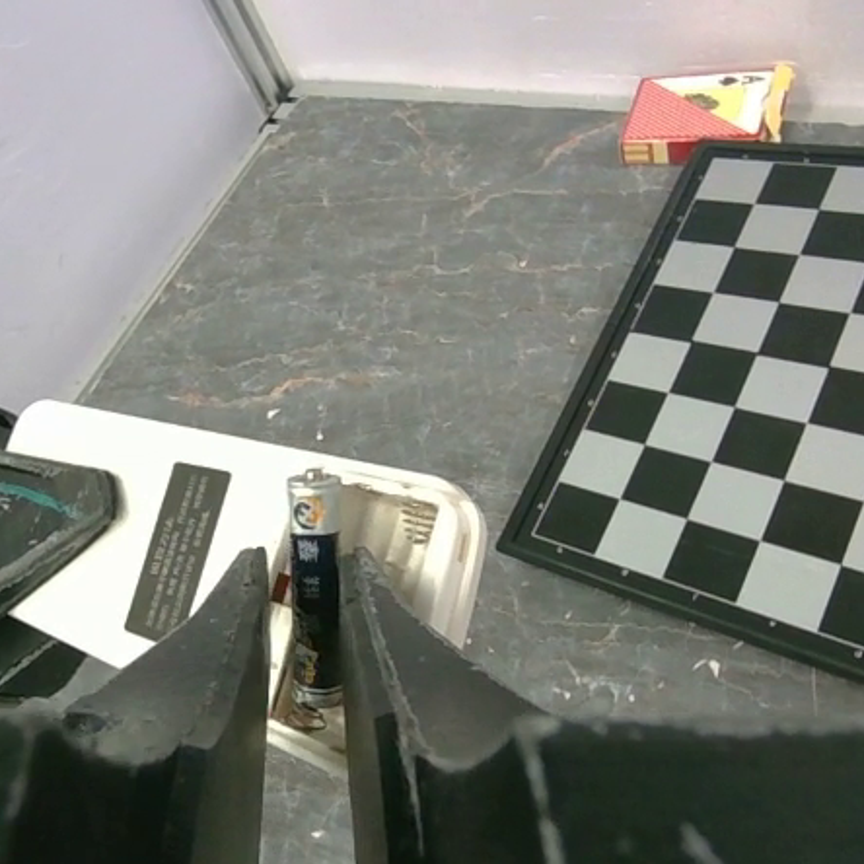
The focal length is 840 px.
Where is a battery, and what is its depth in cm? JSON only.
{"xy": [316, 487], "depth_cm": 13.5}
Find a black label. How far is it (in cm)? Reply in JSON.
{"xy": [172, 569], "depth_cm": 17.1}
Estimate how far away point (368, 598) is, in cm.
11.5
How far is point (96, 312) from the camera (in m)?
0.786
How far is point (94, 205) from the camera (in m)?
0.751
